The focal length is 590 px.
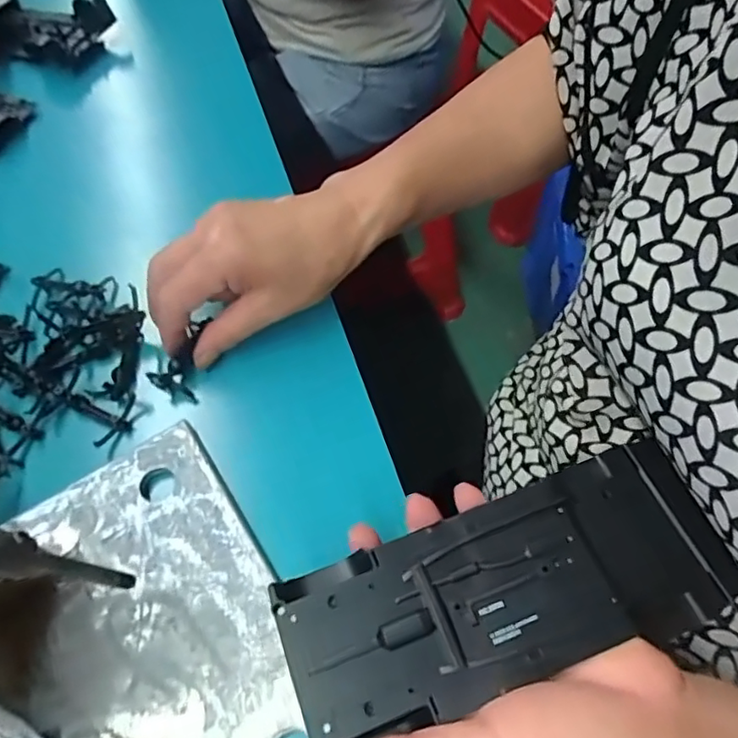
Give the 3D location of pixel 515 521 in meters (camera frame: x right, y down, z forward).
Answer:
(0.063, 0.065, 0.253)

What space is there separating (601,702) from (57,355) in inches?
13.18

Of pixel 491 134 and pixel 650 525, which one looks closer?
pixel 650 525

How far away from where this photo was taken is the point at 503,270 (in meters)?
1.234

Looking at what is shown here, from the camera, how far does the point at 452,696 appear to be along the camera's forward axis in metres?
0.217

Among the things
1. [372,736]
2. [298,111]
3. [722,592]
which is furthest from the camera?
[298,111]

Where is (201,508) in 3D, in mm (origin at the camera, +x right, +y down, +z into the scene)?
(-86, 71, 300)

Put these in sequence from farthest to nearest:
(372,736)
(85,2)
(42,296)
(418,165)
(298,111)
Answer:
1. (298,111)
2. (85,2)
3. (42,296)
4. (418,165)
5. (372,736)

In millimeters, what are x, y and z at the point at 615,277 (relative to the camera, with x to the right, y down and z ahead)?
(98, -37, 237)

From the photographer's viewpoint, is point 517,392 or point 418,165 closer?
point 418,165

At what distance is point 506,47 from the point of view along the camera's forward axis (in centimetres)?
118.6

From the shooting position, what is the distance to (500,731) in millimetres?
201

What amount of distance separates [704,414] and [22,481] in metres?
0.333

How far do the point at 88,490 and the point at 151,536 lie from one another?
0.046 m

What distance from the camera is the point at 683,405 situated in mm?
220

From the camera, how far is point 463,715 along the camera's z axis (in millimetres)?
214

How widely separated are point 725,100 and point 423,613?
0.702 feet

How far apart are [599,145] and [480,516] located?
21.1 centimetres

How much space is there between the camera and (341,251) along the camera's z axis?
31.7 cm

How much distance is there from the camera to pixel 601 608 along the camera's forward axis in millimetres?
233

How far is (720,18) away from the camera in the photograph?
228mm

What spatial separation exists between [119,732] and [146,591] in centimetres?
5.8

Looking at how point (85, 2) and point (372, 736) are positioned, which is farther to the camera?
point (85, 2)
